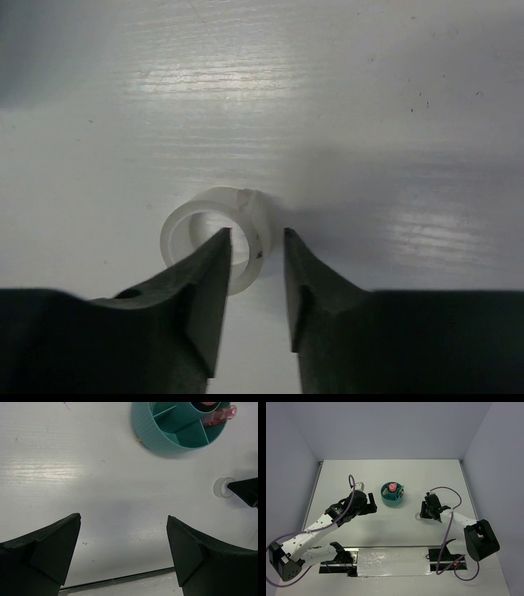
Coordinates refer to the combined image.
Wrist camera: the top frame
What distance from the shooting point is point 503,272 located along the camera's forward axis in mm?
136

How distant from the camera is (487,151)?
0.12m

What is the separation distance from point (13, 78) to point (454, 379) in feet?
0.70

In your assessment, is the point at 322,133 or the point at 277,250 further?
the point at 277,250

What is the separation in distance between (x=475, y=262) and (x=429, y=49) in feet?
0.30

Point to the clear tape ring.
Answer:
(184,238)

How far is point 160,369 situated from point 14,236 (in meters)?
0.20

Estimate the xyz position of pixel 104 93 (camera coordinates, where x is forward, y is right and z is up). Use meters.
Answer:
(0.154, -0.079, 0.049)

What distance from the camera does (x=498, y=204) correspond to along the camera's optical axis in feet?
0.42

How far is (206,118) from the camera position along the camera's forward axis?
0.477 feet

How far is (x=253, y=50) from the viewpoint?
0.432 ft

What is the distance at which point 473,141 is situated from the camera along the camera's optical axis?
0.12 metres

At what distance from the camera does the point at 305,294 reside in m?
0.08

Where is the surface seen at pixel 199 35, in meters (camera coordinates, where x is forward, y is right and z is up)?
(0.135, -0.029, 0.067)

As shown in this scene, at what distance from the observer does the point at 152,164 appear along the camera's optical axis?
6.29 inches

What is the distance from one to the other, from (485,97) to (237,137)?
9.9 cm

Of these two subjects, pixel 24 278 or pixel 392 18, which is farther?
pixel 24 278

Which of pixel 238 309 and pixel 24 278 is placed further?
pixel 24 278
